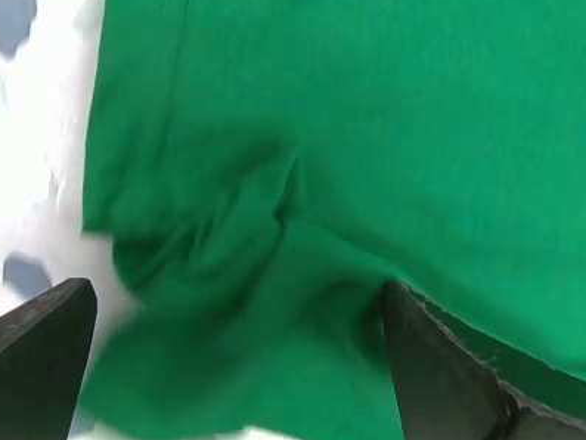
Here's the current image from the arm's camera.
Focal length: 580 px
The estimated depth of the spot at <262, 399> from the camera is 0.183 m.
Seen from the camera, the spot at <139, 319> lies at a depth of 0.172 m.
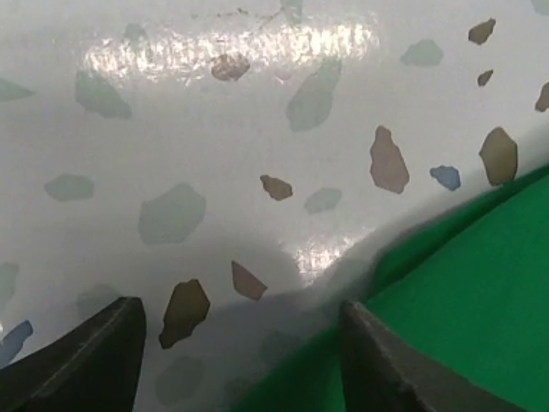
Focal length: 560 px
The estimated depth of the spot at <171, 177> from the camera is 0.148 m.
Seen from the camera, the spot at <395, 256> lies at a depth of 0.170 m.
